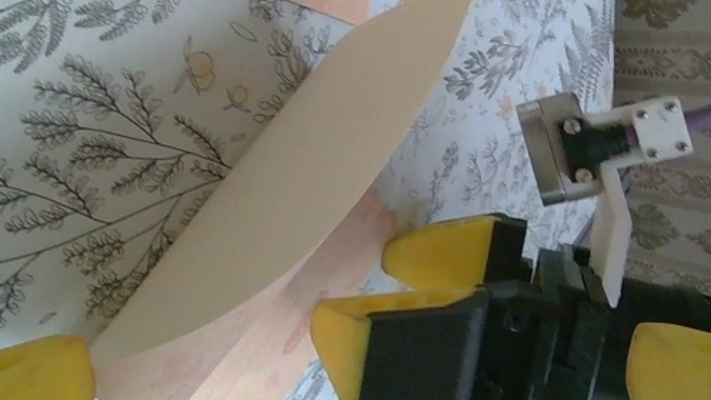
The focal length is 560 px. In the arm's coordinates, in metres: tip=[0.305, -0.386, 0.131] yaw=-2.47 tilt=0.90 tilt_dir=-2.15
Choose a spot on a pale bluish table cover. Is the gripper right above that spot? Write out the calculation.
Pale bluish table cover: at (80, 80)
Spot straight below the gripper: (66, 224)
Error right in the picture ≈ 0.009 m
Error up in the picture ≈ 0.043 m
Picture right, in the arm's axes = (cos(yaw), sin(yaw)) = (cos(-2.47), sin(-2.47)) = (-0.783, -0.622)
Picture up, in the arm's axes = (-sin(yaw), cos(yaw)) = (0.622, -0.783)
Move = error right × picture right + error up × picture up = 0.009 × (-0.783, -0.622) + 0.043 × (0.622, -0.783) = (0.020, -0.039) m
Target = tip + move = (0.305, -0.386) + (0.020, -0.039) = (0.325, -0.425) m
Length of the move = √(0.020² + (-0.039)²) = 0.044 m
Lined up (within 0.02 m)? 0.044 ≥ 0.02, so no
